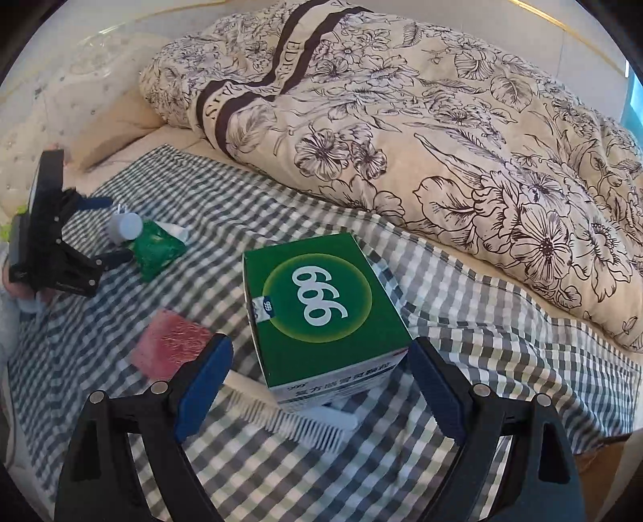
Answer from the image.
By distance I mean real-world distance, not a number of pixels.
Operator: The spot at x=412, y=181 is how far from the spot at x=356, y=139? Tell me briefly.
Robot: 8.7 centimetres
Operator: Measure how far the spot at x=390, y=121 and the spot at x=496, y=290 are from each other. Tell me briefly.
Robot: I get 24.3 centimetres.
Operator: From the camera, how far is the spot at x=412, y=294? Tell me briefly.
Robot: It's roughly 20.9 centimetres from the lens.
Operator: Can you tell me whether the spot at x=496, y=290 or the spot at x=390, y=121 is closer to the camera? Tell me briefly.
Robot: The spot at x=496, y=290, by the look of it.
